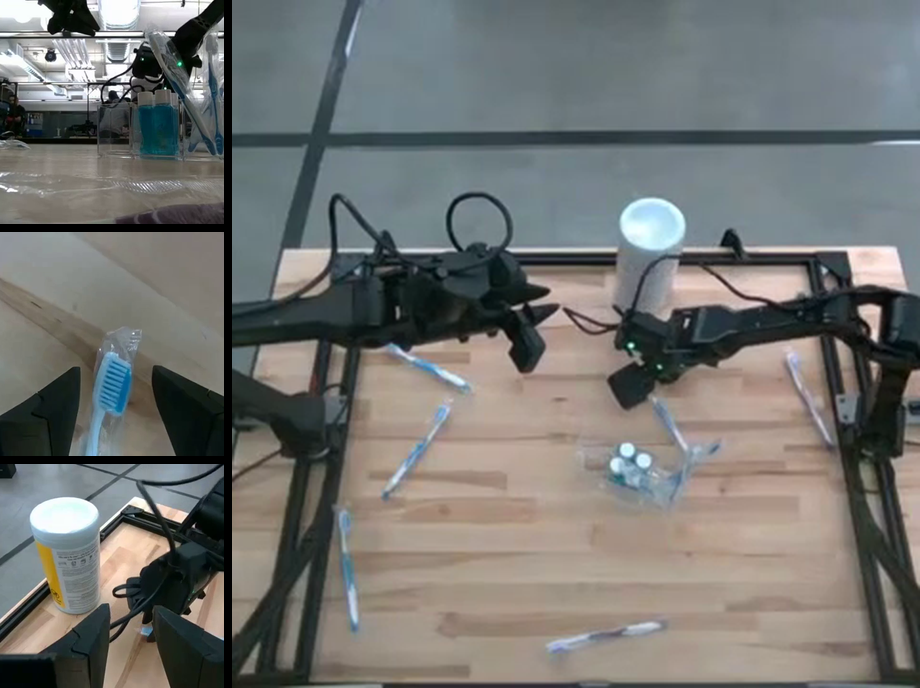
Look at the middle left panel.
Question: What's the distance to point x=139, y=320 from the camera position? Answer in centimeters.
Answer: approximately 11.3 centimeters

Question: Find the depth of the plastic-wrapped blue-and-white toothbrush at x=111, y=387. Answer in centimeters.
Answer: approximately 10.8 centimeters

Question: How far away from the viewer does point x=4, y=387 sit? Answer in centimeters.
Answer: approximately 11.9 centimeters

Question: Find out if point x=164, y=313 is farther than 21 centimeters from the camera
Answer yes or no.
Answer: no

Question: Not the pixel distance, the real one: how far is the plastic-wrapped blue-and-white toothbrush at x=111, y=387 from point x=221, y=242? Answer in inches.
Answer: approximately 3.8 inches

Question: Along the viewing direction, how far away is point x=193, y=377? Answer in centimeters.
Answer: approximately 11.4 centimeters

